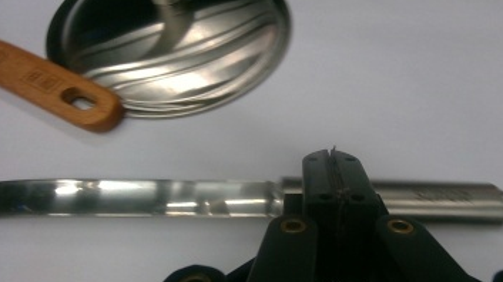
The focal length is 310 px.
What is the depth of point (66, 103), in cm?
16.1
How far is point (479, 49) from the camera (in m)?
0.205
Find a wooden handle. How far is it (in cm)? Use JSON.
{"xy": [30, 76], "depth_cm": 16.6}
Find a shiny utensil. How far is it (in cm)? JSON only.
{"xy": [177, 49], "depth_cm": 18.9}
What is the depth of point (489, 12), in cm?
22.2
